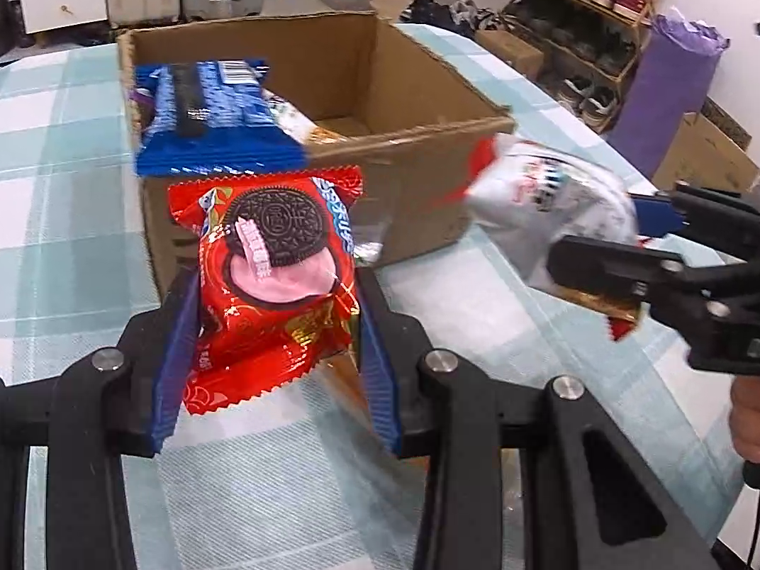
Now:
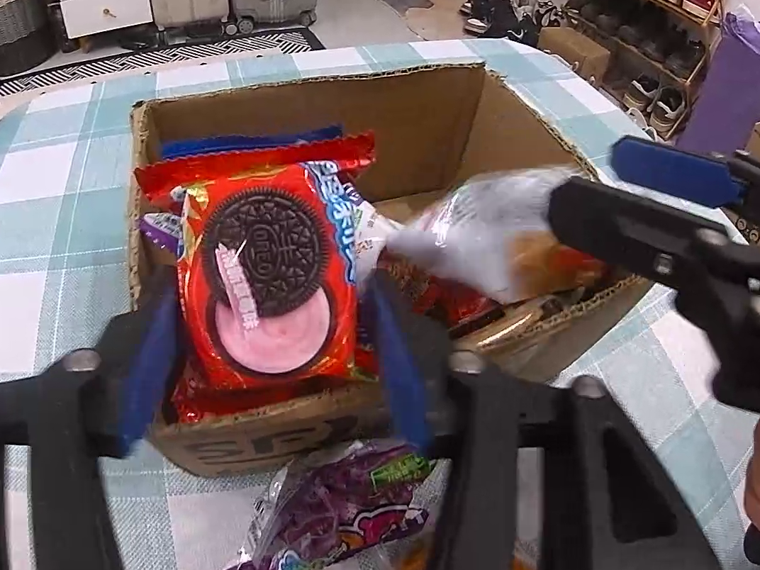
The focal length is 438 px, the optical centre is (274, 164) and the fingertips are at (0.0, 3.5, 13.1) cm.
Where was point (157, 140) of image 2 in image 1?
[136, 62]
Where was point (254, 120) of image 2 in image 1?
[210, 50]
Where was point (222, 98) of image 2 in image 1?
[188, 29]
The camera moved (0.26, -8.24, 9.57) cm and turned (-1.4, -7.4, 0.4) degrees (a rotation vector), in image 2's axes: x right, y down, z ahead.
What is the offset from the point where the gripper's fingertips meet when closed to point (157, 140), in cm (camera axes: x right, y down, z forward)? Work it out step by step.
Match in image 1: (136, 62)
Lens distortion: too large to triangulate
Estimated depth ≈ 24.8 cm
Right of the camera ≈ -6.9 cm
Down from the camera ≈ -1.4 cm
From the fingertips = (right, down, depth) − fingertips = (-6.9, -1.4, 24.8) − (0.0, 3.5, 13.1) = (-6.9, -4.9, 11.7) cm
Would the fingertips close on that exact spot? no
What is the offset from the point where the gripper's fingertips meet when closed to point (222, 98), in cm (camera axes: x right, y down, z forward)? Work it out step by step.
Match in image 1: (188, 29)
Lens distortion: too large to triangulate
Estimated depth ≈ 25.0 cm
Right of the camera = (x − centre x) × depth ÷ focal length = (222 − 274) × 25.0 ÷ 438 = -3.0 cm
Down from the camera = (y − centre y) × depth ÷ focal length = (98 − 164) × 25.0 ÷ 438 = -3.8 cm
From the fingertips = (right, down, depth) − fingertips = (-3.0, -3.8, 25.0) − (0.0, 3.5, 13.1) = (-3.0, -7.3, 11.9) cm
Would the fingertips close on that exact spot? no
